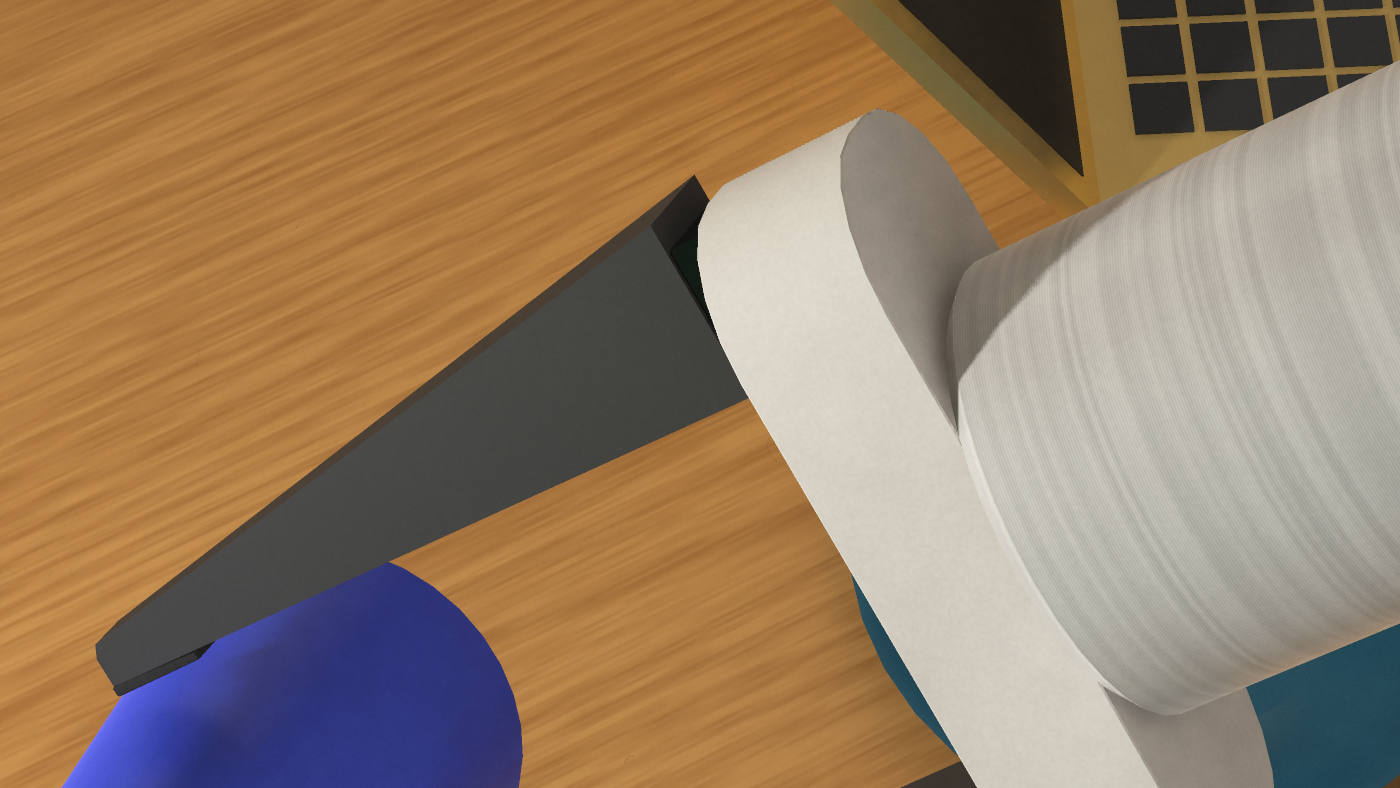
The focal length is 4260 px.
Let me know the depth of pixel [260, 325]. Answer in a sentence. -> The camera is 44.4 inches from pixel [260, 325].
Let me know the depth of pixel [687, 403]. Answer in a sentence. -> The camera is 24.3 inches from pixel [687, 403].
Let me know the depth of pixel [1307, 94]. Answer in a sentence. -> The camera is 45.5 inches from pixel [1307, 94].
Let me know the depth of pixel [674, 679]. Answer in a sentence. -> The camera is 42.5 inches from pixel [674, 679].
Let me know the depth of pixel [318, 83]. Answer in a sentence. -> The camera is 46.0 inches from pixel [318, 83].
